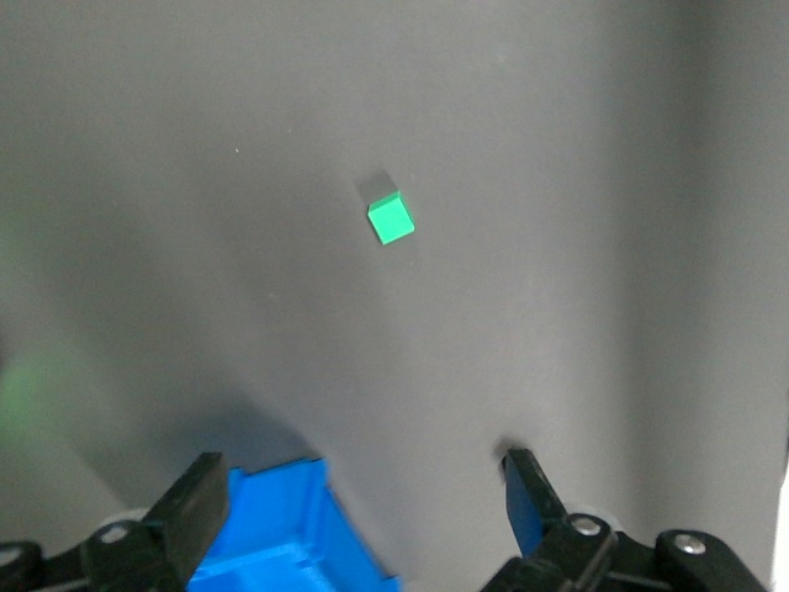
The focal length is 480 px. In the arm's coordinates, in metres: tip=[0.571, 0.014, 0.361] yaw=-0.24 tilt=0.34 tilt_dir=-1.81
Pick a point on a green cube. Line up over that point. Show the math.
Green cube: pixel (390, 216)
Going straight down, the gripper lands at: (386, 219)
Gap right in the image: about 0.003 m
Gap up in the image: about 0.003 m
Image right, in the arm's axes = (cos(yaw), sin(yaw)) = (cos(-0.24), sin(-0.24)) = (0.971, -0.238)
Image up, in the arm's axes = (-sin(yaw), cos(yaw)) = (0.238, 0.971)
Move = gap right * image right + gap up * image up = 0.003 * (0.971, -0.238) + 0.003 * (0.238, 0.971) = (0.004, 0.002) m
Target = tip + move = (0.571, 0.014) + (0.004, 0.002) = (0.575, 0.016) m
Length of the move = sqrt(0.004^2 + 0.002^2) = 0.004 m
Lined up to begin with (within 0.02 m)? 0.004 < 0.02, so yes
